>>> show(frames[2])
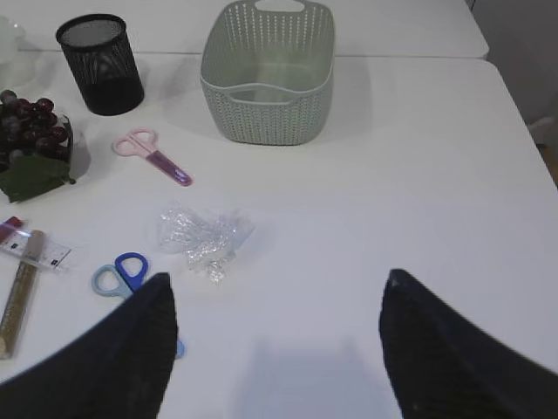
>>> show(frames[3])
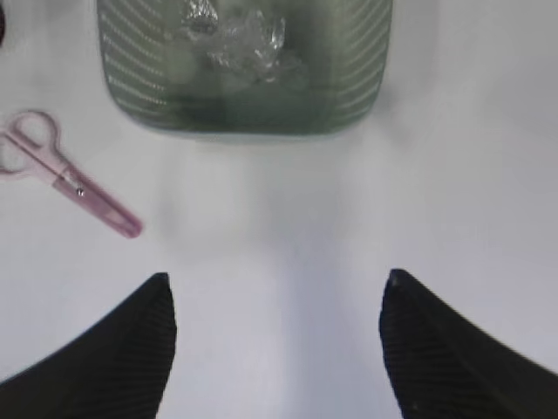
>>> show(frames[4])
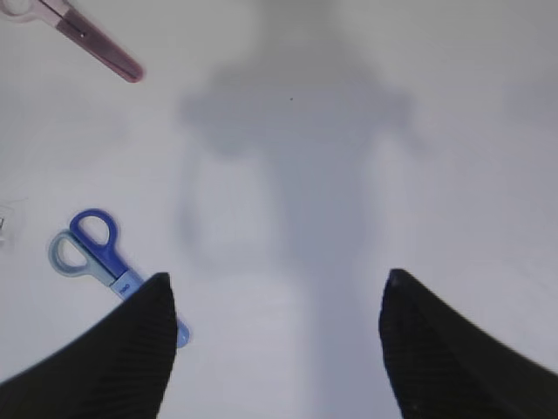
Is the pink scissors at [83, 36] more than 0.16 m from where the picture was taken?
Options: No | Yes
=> Yes
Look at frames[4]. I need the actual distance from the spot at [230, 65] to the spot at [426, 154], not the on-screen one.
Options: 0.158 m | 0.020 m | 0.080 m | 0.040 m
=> 0.158 m
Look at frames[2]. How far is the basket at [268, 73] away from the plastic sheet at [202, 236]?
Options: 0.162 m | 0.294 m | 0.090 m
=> 0.294 m
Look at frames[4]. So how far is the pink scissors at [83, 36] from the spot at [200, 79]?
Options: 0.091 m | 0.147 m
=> 0.091 m
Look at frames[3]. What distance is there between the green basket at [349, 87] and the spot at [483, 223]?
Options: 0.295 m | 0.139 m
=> 0.139 m
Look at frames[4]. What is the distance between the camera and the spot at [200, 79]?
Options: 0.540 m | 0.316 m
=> 0.316 m
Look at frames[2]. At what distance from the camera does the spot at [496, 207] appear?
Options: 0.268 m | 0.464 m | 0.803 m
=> 0.464 m
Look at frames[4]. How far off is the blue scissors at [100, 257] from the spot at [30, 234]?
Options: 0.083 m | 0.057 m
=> 0.057 m
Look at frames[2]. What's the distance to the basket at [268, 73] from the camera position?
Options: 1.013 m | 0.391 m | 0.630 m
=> 0.630 m
